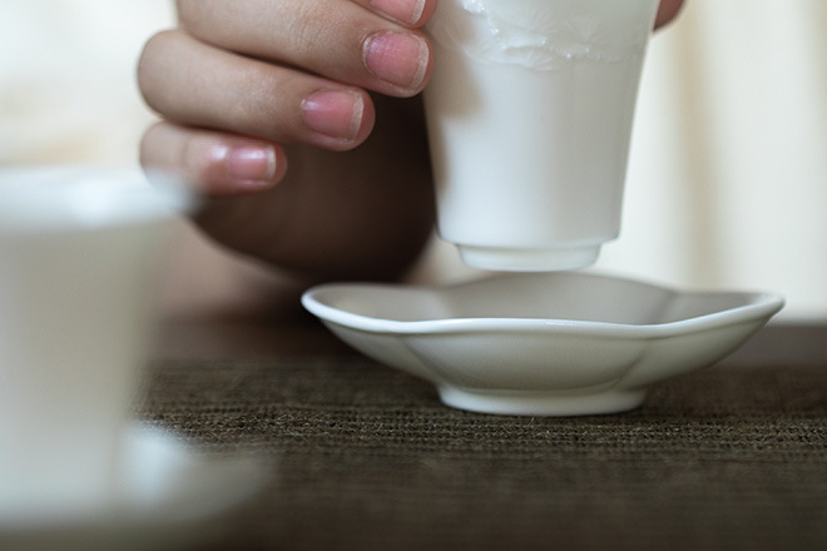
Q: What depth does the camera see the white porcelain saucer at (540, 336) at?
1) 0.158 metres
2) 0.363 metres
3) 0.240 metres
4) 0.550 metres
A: 2
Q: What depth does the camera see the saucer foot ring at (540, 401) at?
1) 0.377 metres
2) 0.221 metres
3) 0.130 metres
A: 1
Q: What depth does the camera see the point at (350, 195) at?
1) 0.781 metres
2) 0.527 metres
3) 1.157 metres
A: 2
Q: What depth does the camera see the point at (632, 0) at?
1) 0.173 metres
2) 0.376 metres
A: 2
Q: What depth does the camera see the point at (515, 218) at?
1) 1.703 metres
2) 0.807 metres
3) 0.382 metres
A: 3
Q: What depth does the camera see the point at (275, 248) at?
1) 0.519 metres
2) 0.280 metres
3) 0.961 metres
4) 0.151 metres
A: 1
